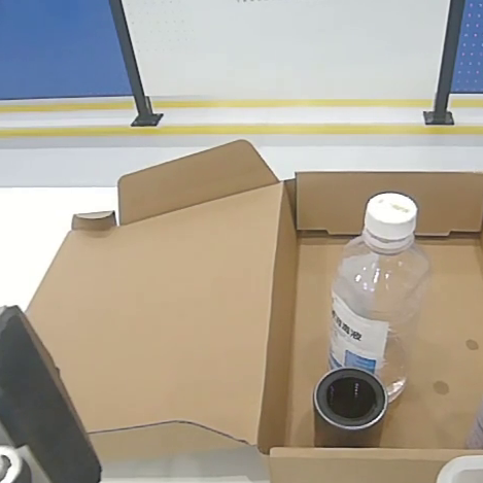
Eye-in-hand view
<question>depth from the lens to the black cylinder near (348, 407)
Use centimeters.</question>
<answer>Estimated at 35.1 cm.</answer>
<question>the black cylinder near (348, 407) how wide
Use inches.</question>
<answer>The black cylinder near (348, 407): about 2.0 in.</answer>
